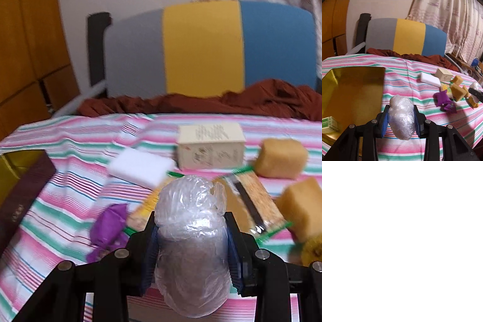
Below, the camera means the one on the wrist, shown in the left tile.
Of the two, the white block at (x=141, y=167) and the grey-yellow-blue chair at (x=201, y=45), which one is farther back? The grey-yellow-blue chair is the farther one.
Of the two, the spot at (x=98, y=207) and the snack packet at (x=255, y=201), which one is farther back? The spot at (x=98, y=207) is the farther one.
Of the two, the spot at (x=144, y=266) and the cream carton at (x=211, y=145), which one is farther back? The cream carton at (x=211, y=145) is the farther one.
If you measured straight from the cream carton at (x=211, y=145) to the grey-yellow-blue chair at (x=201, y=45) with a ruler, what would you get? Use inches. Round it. approx 28 in
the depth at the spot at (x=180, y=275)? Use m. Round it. It's about 0.08 m away.
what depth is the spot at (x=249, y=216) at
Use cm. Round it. 19 cm from the camera.
